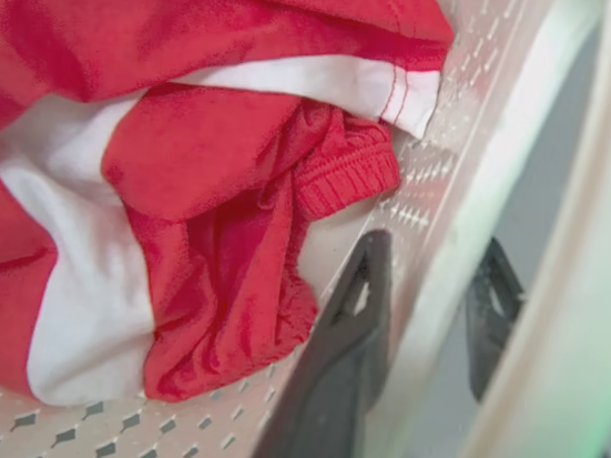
Find the distance between the spot at (x=194, y=298) and the camera. In mm, please.

roughly 193 millimeters

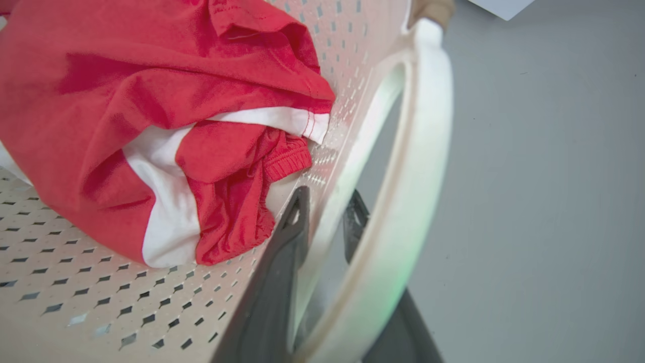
Find the distance between the spot at (x=143, y=71) and the camera. In mm, please.

roughly 145 millimeters

